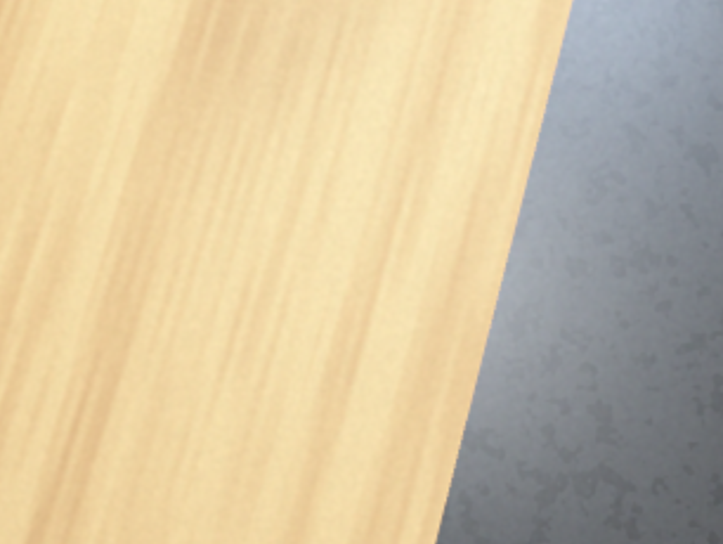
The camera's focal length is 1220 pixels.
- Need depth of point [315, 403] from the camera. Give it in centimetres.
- That's 27 centimetres.
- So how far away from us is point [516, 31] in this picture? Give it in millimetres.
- About 282 millimetres.
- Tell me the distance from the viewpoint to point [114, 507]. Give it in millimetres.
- It's about 273 millimetres away.
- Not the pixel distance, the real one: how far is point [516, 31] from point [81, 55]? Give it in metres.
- Best guess: 0.10 metres.
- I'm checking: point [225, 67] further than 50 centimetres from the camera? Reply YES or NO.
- NO
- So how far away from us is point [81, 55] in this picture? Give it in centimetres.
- It's about 29 centimetres away.
